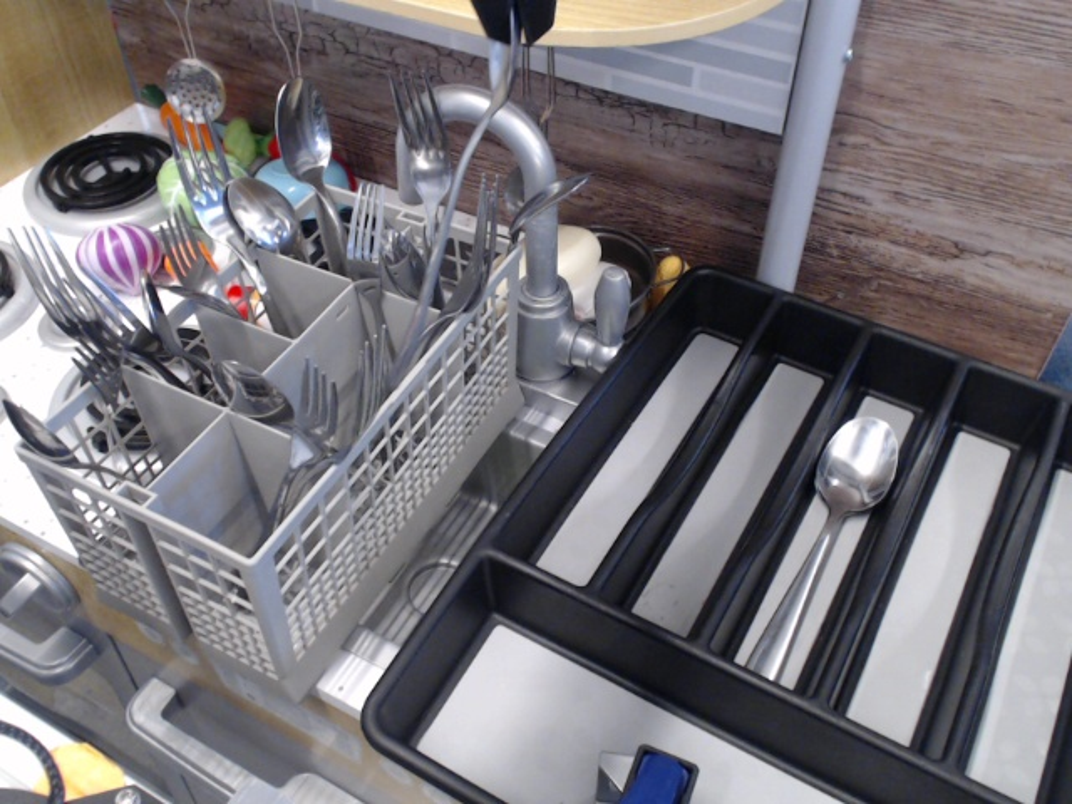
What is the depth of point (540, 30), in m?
0.388
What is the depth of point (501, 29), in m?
0.384
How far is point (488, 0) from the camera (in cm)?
36.9
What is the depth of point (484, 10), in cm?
37.3
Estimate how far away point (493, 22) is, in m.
0.380
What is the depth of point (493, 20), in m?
0.379
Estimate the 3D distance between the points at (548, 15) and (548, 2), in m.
0.007
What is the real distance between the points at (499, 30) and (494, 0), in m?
0.016
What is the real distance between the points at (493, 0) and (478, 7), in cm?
0.6
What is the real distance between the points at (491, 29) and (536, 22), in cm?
1.7
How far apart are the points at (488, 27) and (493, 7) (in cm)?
1.0
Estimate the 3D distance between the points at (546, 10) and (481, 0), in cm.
2.6
